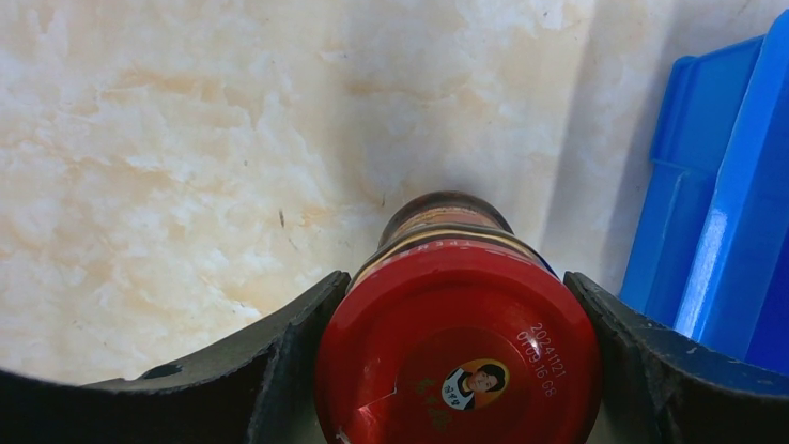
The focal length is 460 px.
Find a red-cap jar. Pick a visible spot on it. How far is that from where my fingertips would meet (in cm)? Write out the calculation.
Where the fingertips would meet: at (457, 283), depth ≈ 14.9 cm
Red-cap jar: at (458, 368), depth ≈ 9.9 cm
Ahead = object depth - fingertip depth = 9.9 - 14.9 = -5.0 cm
Right of the fingertips ≈ 0.0 cm
Down from the fingertips ≈ 1.2 cm
Distance = √(ahead² + right² + down²) = √((-5.0)² + 0.0² + 1.2²) = 5.1 cm
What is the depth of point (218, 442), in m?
0.063
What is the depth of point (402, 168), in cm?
24.6
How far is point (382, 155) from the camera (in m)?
0.244
